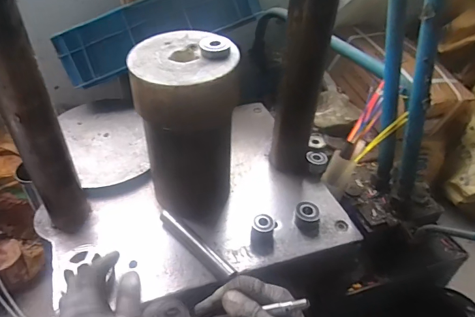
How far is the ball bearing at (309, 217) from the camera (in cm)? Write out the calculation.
Edges: (307, 201), (307, 236)
Actual span ≈ 5.4 cm
Span in the image = 236 − 201 = 35 px
Focal length ≈ 380 px
Depth = focal length × actual span ÷ span in the image = 380 × 5.4 ÷ 35 = 58.6 cm
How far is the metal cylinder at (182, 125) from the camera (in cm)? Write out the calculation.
Edges: (182, 30), (182, 218)
Actual span ≈ 27.8 cm
Span in the image = 218 − 30 = 188 px
Depth = focal length × actual span ÷ span in the image = 380 × 27.8 ÷ 188 = 56.2 cm
